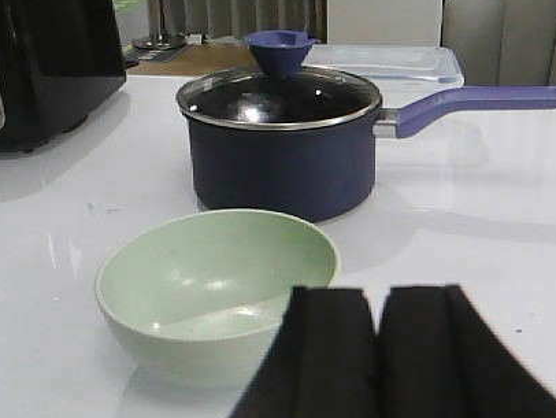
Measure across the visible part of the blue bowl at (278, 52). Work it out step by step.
Physical span: about 4.0 cm
Opposite edges: (280, 30), (280, 77)
Span in pixels = 77 - 30 = 47 px
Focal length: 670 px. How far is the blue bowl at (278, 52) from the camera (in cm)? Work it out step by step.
Depth = focal length * physical span / span in pixels = 670 * 4.0 / 47 = 57.0 cm
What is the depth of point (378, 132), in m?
0.583
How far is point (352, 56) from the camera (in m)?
0.799
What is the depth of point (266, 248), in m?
0.460
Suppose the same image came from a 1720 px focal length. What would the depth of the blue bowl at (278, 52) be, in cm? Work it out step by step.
Depth = focal length * physical span / span in pixels = 1720 * 4.0 / 47 = 146.4 cm
